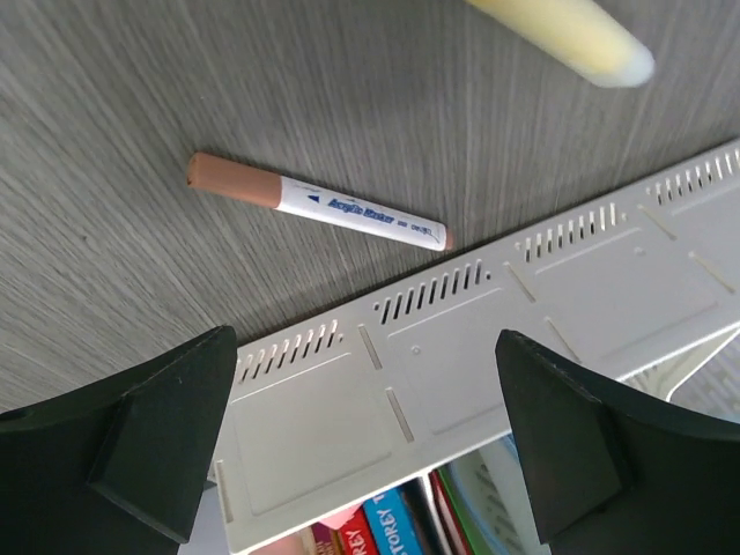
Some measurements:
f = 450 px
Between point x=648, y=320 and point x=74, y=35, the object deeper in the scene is point x=648, y=320.
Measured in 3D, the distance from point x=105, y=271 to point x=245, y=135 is 7.6 cm.
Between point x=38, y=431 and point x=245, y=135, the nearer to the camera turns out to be point x=38, y=431.
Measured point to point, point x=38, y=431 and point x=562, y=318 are 19.8 cm apart.
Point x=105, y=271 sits 16.9 cm from the camera.
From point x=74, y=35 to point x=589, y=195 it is 23.6 cm.
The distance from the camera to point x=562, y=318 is 20.8 cm.
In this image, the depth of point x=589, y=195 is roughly 24.7 cm.
